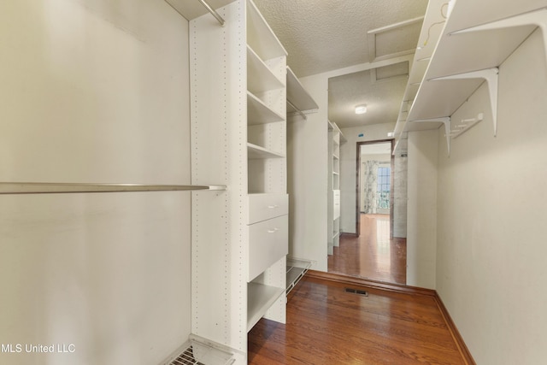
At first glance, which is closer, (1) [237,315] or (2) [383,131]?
(1) [237,315]

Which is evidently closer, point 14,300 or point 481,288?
point 14,300

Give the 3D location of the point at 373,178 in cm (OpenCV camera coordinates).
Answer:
(120, -5, 251)

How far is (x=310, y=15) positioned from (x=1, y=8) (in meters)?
1.72

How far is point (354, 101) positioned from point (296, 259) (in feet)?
6.97

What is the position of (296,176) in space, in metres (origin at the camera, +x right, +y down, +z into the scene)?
(0.28, -0.07, 2.63)

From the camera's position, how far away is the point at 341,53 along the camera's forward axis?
7.02ft

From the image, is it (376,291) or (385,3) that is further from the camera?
(376,291)

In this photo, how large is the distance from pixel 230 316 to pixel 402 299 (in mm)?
1734

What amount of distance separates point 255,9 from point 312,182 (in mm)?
1775

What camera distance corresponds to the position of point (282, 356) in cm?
133

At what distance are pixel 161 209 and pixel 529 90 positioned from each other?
1.69 metres

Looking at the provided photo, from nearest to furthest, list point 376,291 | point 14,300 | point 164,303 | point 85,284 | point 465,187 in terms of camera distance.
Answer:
point 14,300 < point 85,284 < point 164,303 < point 465,187 < point 376,291

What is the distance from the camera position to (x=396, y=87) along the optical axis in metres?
2.40

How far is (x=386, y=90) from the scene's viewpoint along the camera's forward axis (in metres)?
2.45

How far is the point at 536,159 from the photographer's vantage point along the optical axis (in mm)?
785

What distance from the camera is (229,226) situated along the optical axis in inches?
45.5

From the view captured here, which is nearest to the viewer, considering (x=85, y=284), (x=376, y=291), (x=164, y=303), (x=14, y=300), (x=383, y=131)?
(x=14, y=300)

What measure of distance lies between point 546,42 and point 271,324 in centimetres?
203

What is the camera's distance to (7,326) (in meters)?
0.64

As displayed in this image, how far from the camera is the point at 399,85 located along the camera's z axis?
2.37m

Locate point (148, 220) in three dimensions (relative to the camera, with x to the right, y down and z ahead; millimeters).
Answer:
(-624, 192, 1050)

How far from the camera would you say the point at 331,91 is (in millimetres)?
2564
